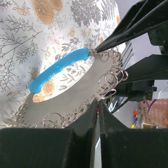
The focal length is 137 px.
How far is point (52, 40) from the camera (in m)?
0.265
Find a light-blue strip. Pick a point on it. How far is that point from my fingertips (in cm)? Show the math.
Where the fingertips would meet: at (97, 102), depth ≈ 14.9 cm
Light-blue strip: at (58, 68), depth ≈ 21.5 cm
Ahead = object depth − fingertip depth = 21.5 − 14.9 = 6.6 cm
Right of the fingertips ≈ -6.3 cm
Down from the fingertips ≈ -4.6 cm
Total distance = √(ahead² + right² + down²) = √(6.6² + (-6.3)² + (-4.6)²) = 10.2 cm
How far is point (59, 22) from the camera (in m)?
0.281
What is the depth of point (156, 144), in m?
0.032
